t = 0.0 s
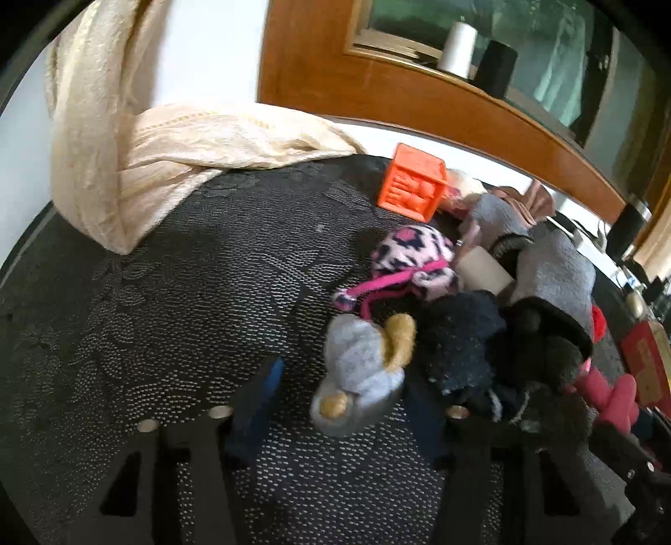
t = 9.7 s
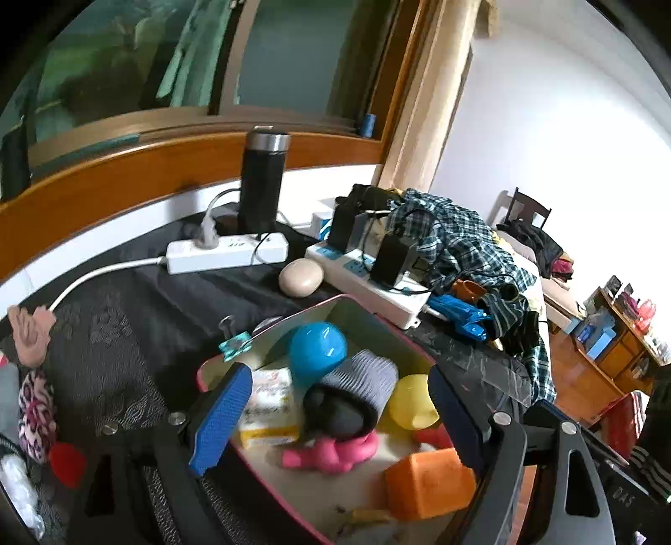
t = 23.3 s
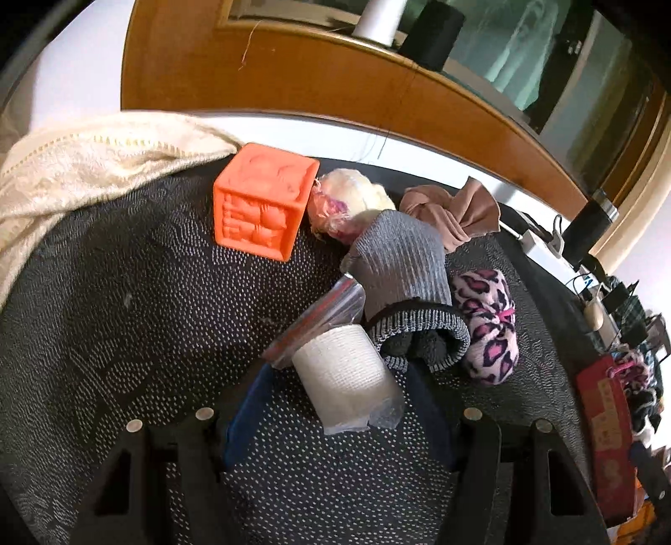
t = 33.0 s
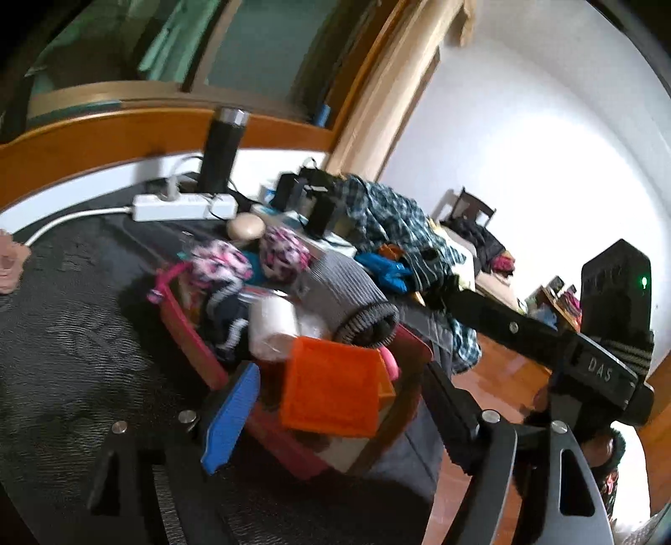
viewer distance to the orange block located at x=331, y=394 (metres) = 0.134
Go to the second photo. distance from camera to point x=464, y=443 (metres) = 0.071
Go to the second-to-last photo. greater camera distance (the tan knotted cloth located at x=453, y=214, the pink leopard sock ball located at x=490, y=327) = tan knotted cloth
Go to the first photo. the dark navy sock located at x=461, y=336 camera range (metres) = 0.101
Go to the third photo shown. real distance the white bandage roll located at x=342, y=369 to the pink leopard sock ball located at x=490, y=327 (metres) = 0.102
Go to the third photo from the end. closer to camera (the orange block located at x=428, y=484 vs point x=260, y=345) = orange block located at x=428, y=484
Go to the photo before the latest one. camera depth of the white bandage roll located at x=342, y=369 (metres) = 0.100
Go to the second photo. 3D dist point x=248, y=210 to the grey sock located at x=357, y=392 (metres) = 0.326
